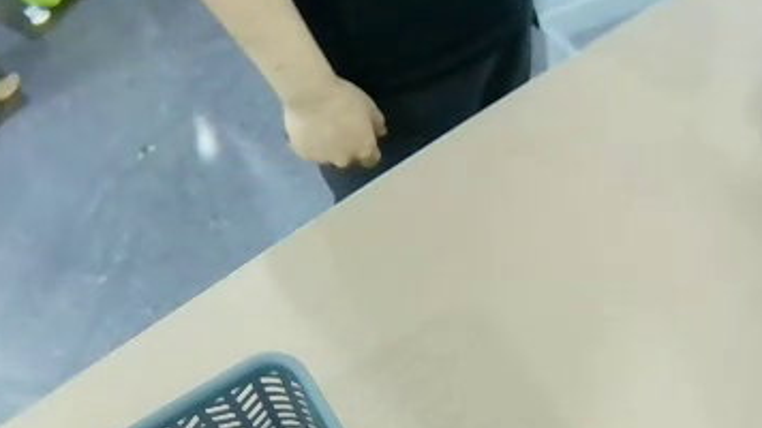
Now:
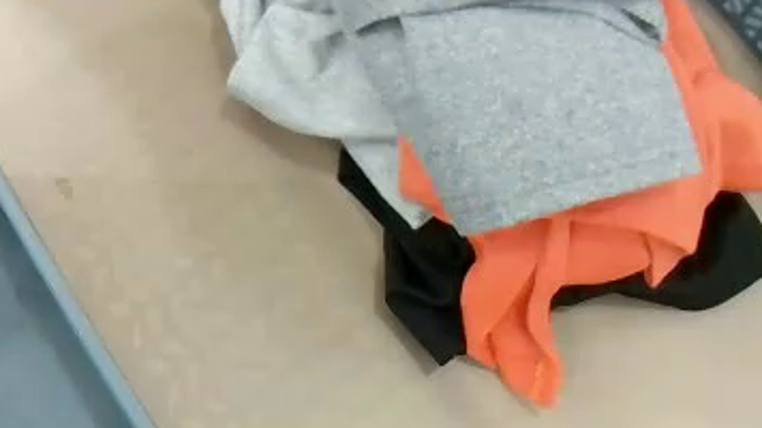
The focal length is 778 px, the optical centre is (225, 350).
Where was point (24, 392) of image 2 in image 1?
out of view
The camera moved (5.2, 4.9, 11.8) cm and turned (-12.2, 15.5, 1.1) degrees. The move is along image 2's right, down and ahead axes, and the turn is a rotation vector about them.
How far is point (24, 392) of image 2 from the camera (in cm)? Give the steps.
Match in image 1: out of view, so can't triangulate
Depth ≈ 37.6 cm
